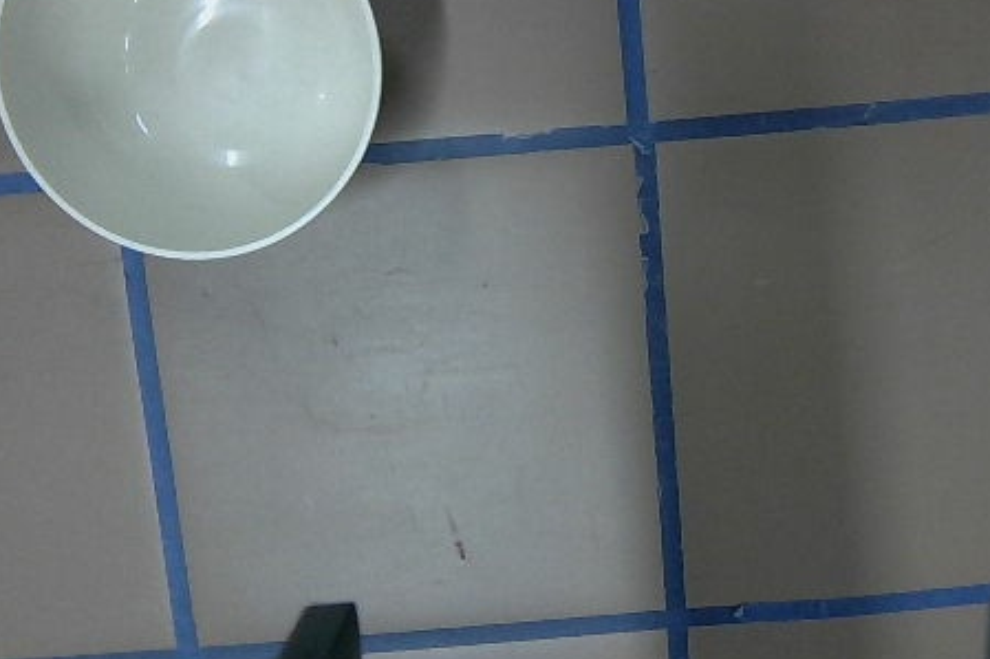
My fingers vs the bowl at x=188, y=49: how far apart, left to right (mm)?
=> 195 mm left
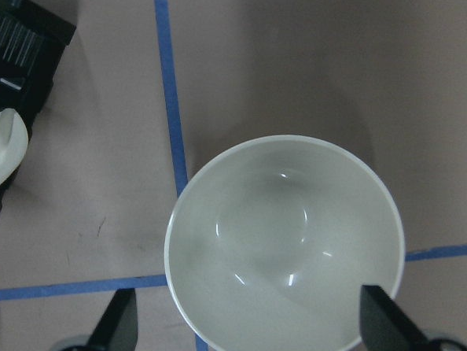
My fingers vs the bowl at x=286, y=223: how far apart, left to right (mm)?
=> 43 mm right
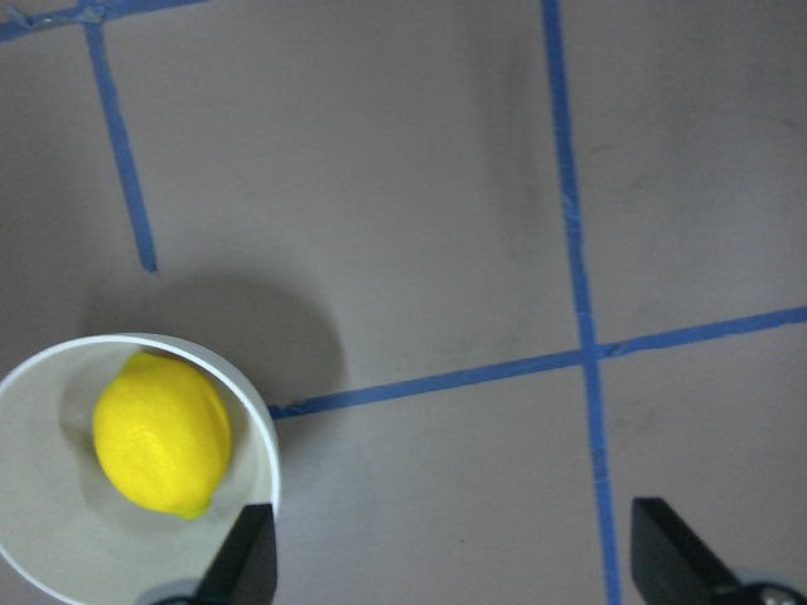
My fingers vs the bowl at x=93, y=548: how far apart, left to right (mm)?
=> 187 mm left
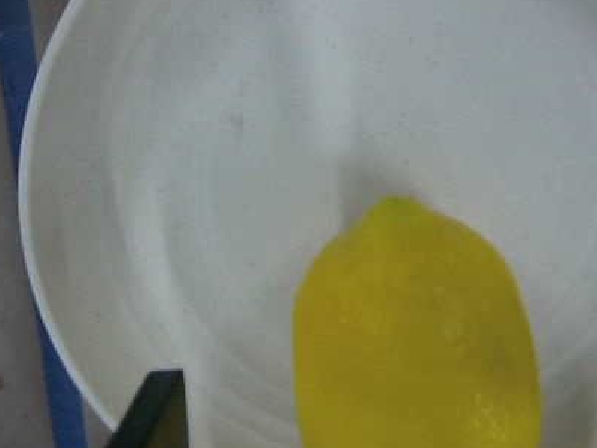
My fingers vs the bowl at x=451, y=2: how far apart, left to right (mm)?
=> 18 mm right
